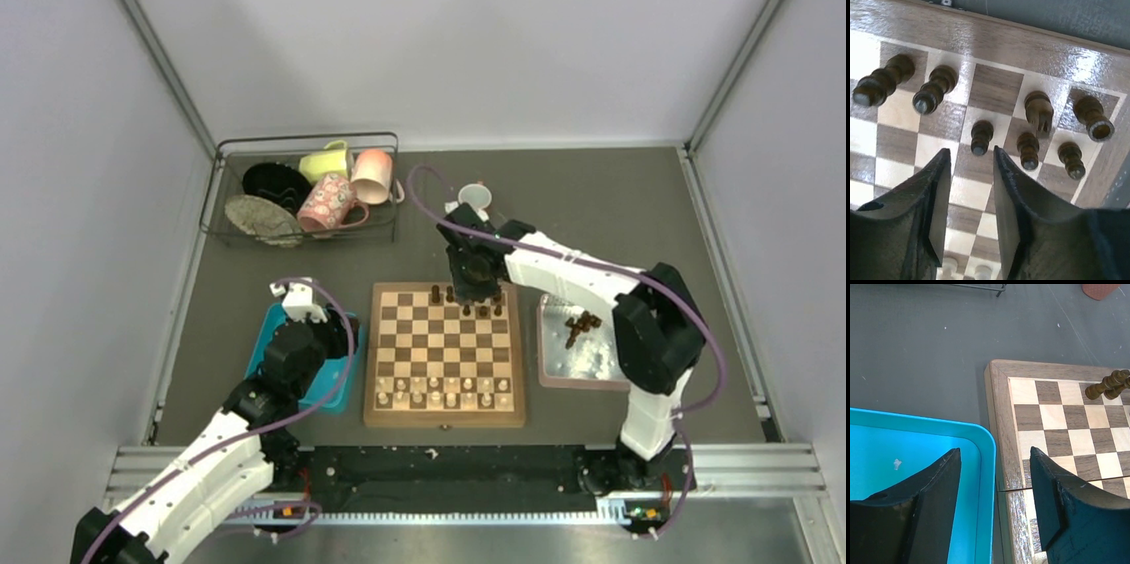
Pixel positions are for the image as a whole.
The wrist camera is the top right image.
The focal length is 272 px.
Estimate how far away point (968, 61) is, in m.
0.169
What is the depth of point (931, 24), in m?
0.162
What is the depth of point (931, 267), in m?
0.086
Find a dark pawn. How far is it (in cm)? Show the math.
Pixel: (981, 136)
Opposite edges: (971, 137), (992, 137)
Apparent span = 992 − 971 = 21 px
Physical span ≈ 1.4 cm
Distance from the camera = focal length × physical span ÷ apparent span = 272 × 1.4 ÷ 21 = 18.1 cm
